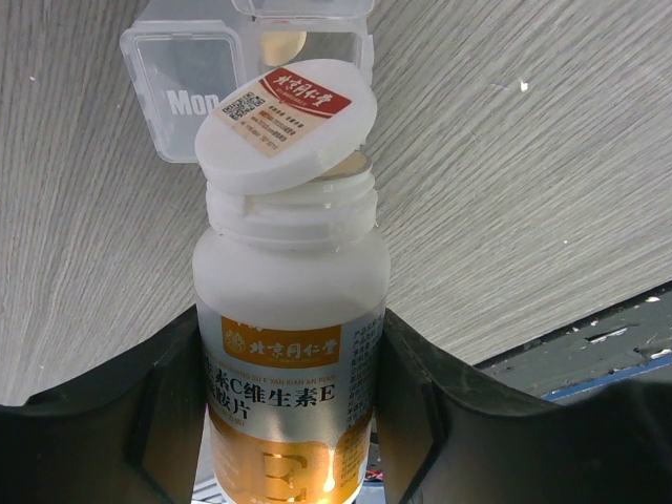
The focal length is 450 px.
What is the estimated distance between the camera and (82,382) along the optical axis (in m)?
0.077

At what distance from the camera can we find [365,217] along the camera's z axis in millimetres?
100

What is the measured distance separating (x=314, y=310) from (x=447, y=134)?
3.25 inches

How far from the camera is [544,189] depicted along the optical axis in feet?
0.546

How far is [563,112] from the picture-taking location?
0.464ft

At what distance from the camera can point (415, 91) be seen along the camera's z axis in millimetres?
136

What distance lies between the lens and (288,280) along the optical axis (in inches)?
3.70

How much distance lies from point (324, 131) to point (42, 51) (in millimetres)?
98

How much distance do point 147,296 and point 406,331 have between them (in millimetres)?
159

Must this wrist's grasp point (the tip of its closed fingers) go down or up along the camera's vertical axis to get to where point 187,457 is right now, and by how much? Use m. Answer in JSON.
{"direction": "down", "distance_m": 0.031}

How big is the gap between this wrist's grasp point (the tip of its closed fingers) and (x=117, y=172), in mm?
81

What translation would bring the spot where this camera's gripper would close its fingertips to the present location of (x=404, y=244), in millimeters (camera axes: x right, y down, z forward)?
(44, -22, 42)

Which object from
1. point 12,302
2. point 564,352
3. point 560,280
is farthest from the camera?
point 564,352

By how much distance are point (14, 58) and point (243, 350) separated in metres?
0.111

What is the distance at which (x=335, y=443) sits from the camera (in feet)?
0.381

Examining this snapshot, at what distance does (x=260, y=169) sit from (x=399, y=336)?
5.3 cm

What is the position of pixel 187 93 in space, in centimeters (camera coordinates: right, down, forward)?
(-3.7, -3.9, 10.9)

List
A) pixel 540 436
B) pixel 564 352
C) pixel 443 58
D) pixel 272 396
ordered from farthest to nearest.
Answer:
pixel 564 352
pixel 443 58
pixel 272 396
pixel 540 436

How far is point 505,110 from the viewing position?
14.1cm

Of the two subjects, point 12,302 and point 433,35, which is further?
point 12,302

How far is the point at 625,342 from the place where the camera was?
250 millimetres

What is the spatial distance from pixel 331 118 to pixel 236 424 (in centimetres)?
7.8

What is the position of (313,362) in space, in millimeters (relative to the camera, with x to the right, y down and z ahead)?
(-5, 25, 101)

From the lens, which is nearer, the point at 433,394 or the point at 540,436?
the point at 540,436

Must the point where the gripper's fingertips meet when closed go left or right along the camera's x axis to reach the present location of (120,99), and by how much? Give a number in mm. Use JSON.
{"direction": "left", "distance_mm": 51}

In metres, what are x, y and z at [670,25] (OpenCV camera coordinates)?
(0.085, -0.057, 0.122)

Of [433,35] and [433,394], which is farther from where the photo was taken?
[433,35]
